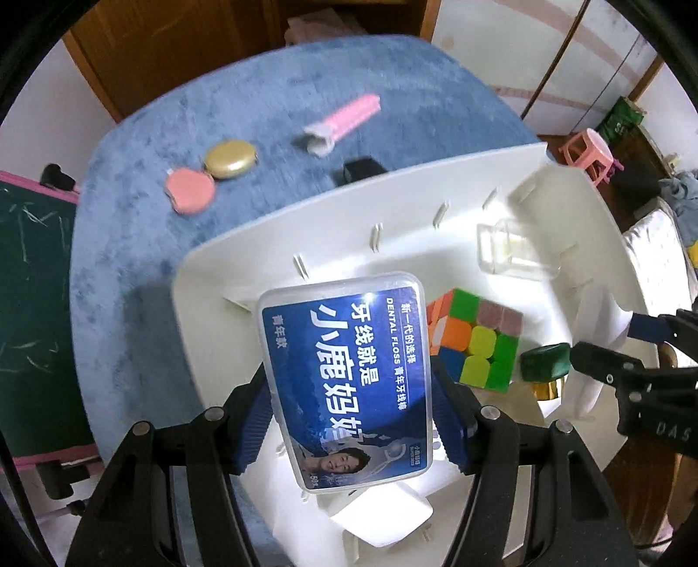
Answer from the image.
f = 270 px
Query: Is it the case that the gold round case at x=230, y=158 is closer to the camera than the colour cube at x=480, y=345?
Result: no
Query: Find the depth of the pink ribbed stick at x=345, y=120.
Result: 8.7 inches
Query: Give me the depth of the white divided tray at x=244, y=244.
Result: 5.1 inches
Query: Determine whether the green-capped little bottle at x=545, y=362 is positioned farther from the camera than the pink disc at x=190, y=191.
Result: no
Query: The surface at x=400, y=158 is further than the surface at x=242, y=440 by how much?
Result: 6.4 inches
